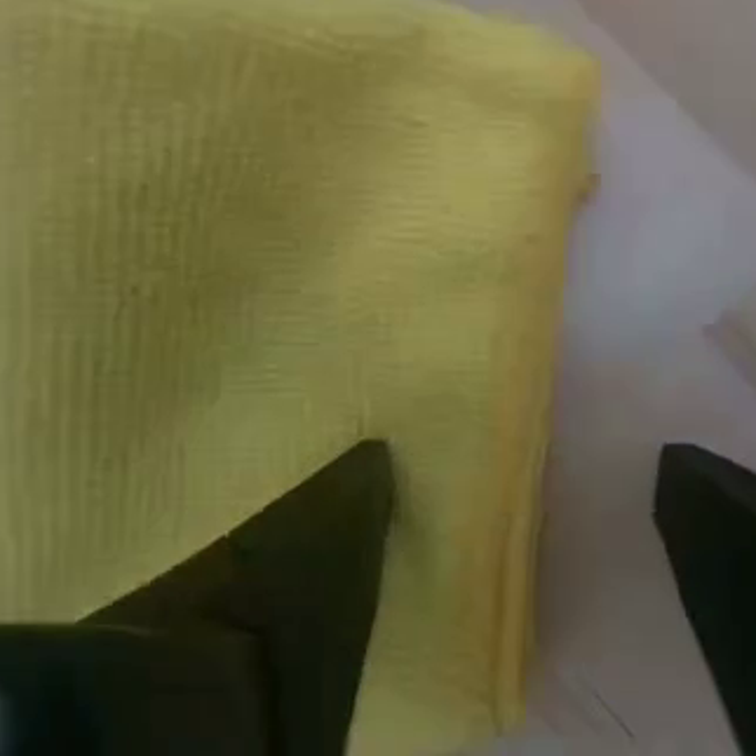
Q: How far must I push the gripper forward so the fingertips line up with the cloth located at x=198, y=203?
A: 11 mm
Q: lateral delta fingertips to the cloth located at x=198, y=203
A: left 47 mm
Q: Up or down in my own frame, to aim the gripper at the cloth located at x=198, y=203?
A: up
